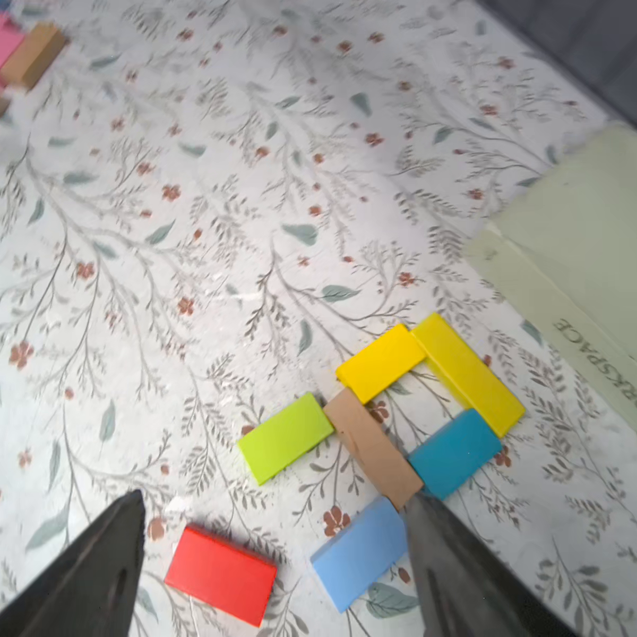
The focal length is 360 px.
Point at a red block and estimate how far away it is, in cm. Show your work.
Pixel: (220, 574)
Endpoints: (175, 553), (269, 596)
Span in the image = sqrt((269 - 175)**2 + (596 - 553)**2) = 103 px
True span ~ 6.0 cm
Depth = focal length * true span / span in the image = 360 * 6.0 / 103 = 21.0 cm
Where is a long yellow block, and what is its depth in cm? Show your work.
Pixel: (461, 370)
Endpoints: (449, 391), (482, 361)
Span in the image = sqrt((482 - 449)**2 + (391 - 361)**2) = 45 px
True span ~ 3.3 cm
Depth = focal length * true span / span in the image = 360 * 3.3 / 45 = 26.4 cm
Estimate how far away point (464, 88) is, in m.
0.388
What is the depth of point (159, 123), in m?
0.344
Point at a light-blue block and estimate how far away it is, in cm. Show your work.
Pixel: (366, 549)
Endpoints: (324, 586), (400, 518)
Span in the image = sqrt((400 - 324)**2 + (586 - 518)**2) = 102 px
True span ~ 6.0 cm
Depth = focal length * true span / span in the image = 360 * 6.0 / 102 = 21.2 cm
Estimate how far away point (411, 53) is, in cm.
40.3
